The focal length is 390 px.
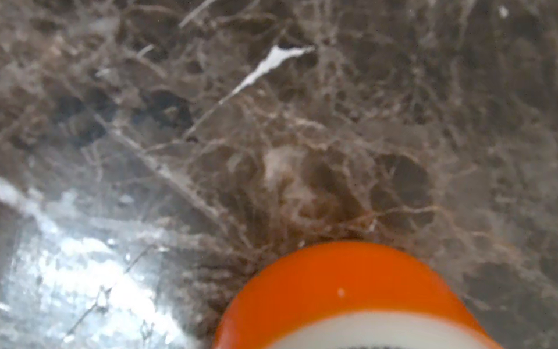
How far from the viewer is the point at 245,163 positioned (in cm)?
8.9

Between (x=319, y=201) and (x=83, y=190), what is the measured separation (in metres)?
0.06

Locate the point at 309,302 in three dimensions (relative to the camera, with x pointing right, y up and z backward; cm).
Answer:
(0.6, -2.3, -7.6)

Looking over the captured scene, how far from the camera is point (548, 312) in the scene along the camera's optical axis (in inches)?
4.16

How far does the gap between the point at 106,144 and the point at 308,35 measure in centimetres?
5.0

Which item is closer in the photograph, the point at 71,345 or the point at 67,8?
the point at 67,8

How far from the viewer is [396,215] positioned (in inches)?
3.75

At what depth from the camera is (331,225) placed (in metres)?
0.10

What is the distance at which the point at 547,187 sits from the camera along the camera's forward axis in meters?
0.10

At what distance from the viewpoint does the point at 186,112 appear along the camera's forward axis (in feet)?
0.28

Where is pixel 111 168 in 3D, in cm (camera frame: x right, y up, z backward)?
(-3.8, 0.1, -8.7)

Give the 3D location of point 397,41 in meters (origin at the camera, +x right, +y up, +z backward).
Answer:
(0.025, 0.027, -0.084)

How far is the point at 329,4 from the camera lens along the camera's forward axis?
81mm

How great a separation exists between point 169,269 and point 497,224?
80 mm

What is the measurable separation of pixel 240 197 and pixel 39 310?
0.188 ft

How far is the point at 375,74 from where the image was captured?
0.09 metres

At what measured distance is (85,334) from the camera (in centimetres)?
9.8

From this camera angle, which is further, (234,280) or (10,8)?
(234,280)

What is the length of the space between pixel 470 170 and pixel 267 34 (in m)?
0.06

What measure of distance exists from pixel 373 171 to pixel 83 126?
0.216ft
